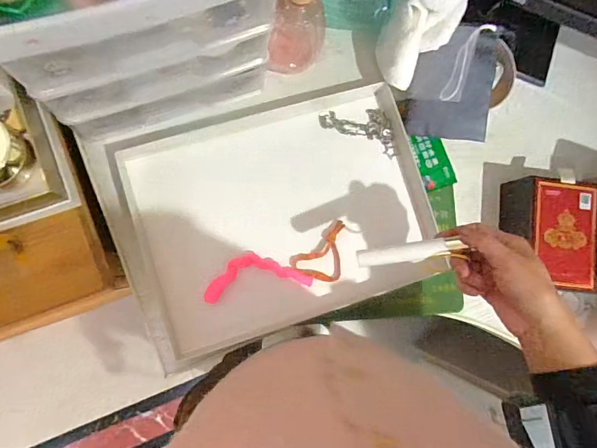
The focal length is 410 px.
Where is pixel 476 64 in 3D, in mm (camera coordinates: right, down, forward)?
(212, -190, 498)

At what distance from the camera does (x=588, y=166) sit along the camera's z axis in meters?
0.592

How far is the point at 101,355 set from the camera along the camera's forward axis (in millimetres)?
1199

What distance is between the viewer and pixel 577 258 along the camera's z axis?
51.5cm

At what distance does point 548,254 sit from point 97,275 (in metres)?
0.519

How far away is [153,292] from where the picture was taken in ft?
1.575

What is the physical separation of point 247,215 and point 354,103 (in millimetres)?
202

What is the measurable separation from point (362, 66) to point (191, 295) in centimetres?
36.2

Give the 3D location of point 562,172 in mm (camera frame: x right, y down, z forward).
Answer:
(331, -64, 527)

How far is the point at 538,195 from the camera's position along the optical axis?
509mm

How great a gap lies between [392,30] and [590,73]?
1.031 ft

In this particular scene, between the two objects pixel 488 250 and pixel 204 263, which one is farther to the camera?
pixel 204 263

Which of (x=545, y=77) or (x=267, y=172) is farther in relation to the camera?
(x=545, y=77)

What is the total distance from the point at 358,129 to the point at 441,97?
105mm

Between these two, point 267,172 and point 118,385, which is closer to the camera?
point 267,172

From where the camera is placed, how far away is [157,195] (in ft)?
1.596

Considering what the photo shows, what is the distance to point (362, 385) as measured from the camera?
0.306 metres

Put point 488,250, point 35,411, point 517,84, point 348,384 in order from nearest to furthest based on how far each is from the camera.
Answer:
point 348,384 < point 488,250 < point 517,84 < point 35,411

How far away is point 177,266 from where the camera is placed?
0.490m

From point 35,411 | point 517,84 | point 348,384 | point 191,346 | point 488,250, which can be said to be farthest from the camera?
point 35,411

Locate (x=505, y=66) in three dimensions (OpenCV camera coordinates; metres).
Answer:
(0.260, -0.198, 0.526)

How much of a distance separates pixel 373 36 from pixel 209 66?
0.213m

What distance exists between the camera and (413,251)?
414mm
